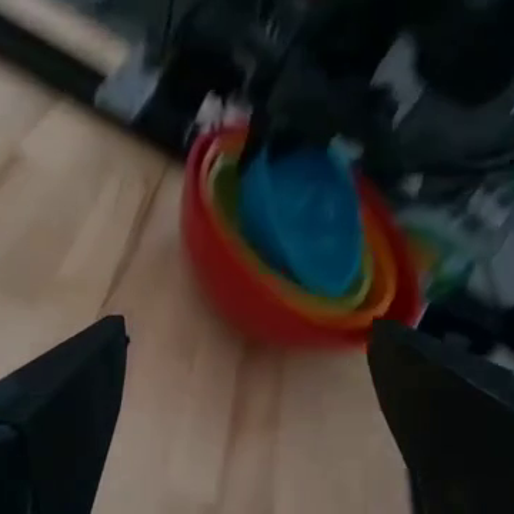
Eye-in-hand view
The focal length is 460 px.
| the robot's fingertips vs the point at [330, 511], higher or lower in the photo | Higher. |
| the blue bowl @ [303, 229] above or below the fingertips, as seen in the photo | Above. |
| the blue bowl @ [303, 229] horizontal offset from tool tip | 0.062 m right. |
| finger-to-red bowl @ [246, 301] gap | 0.255 m. |
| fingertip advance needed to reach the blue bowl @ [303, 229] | 0.282 m. |
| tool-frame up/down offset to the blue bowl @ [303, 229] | 0.053 m down. |
